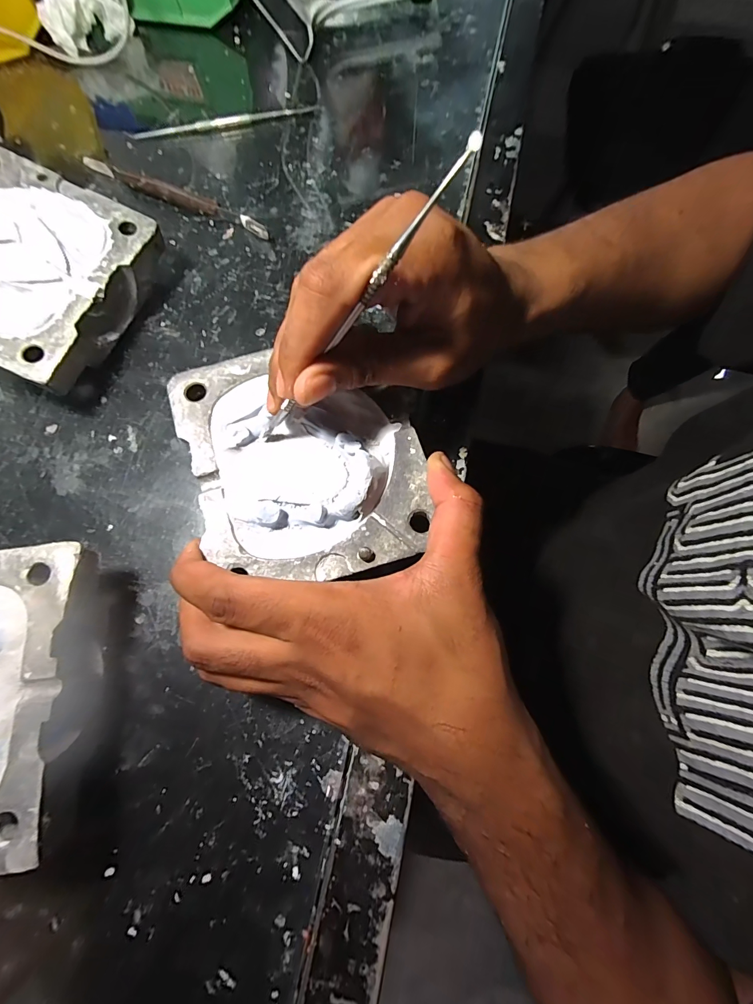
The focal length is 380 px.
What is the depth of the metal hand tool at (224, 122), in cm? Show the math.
Edge pixels: (127, 135), (318, 110)
Physical size across the view ~ 16.1 cm
Size in pixels = sqrt((318 - 127)**2 + (135 - 110)**2) = 193 px
Distance = focal length * physical size / size in pixels = 380 * 16.1 / 193 = 31.7 cm
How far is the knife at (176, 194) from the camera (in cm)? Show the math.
Edge pixels: (83, 162), (269, 232)
Physical size across the view ~ 15.2 cm
Size in pixels = sqrt((269 - 83)**2 + (232 - 162)**2) = 199 px
Distance = focal length * physical size / size in pixels = 380 * 15.2 / 199 = 29.0 cm
